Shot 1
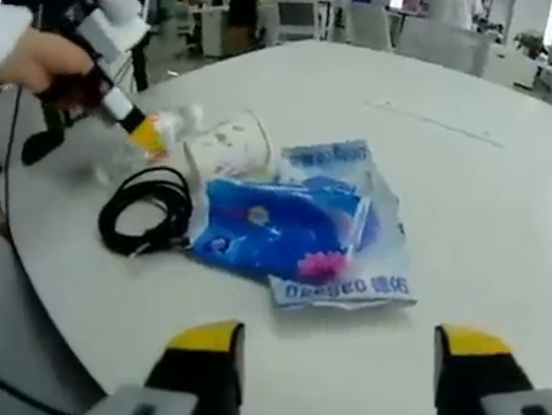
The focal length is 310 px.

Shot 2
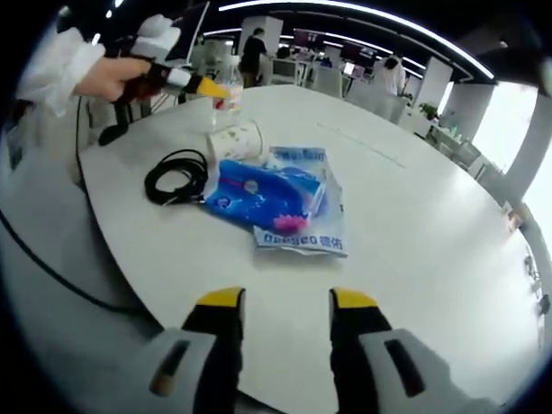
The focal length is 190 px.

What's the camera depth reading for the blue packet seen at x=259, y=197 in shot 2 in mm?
about 239 millimeters

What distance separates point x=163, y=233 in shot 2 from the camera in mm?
about 199 millimeters

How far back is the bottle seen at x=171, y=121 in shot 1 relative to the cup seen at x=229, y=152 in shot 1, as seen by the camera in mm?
about 67 millimeters

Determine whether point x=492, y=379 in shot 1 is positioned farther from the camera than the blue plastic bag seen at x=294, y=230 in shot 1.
no

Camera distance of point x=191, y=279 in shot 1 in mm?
about 238 millimeters

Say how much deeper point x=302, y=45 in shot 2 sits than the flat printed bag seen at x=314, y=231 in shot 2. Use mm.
about 2304 millimeters

